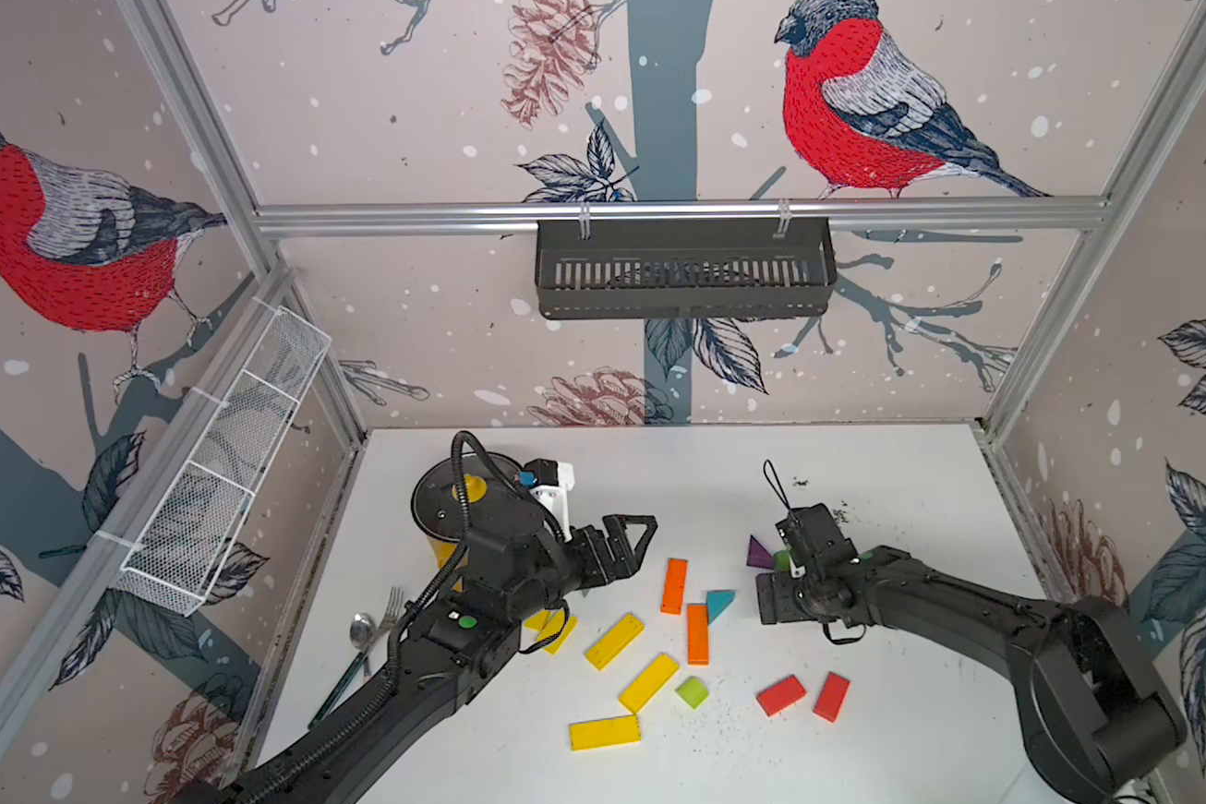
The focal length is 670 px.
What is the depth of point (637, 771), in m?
0.863
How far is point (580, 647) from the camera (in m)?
0.957
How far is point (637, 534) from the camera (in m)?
0.741
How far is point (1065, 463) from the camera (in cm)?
109.7
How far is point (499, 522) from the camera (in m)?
0.609
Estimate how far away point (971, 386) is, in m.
1.213
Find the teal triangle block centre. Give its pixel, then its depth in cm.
(718, 599), 100.1 cm
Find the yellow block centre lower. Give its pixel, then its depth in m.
(661, 667), 0.934 m
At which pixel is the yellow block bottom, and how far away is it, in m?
(618, 730), 0.872 m
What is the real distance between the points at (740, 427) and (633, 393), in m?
0.210
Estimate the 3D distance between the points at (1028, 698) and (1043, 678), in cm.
2.8
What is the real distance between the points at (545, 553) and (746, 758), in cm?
44.3
